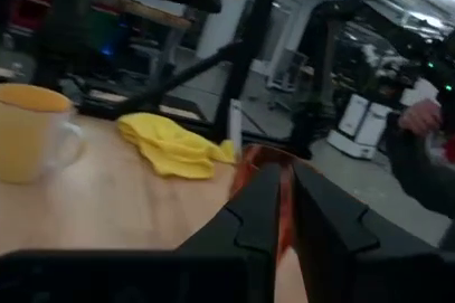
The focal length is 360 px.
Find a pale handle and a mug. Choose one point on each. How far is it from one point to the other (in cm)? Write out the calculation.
Pale handle: at (70, 131), depth: about 44.7 cm
Mug: at (31, 128), depth: about 40.8 cm
Difference in the image plane: about 2.6 cm
Depth difference = 44.7 - 40.8 = 3.9 cm
Straight-line distance = sqrt(difference in the image plane^2 + depth difference^2) = sqrt(2.6^2 + 3.9^2) = 4.7 cm
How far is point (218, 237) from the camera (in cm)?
6.3
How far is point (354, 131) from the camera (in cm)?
379.3
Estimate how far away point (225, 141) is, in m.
0.77
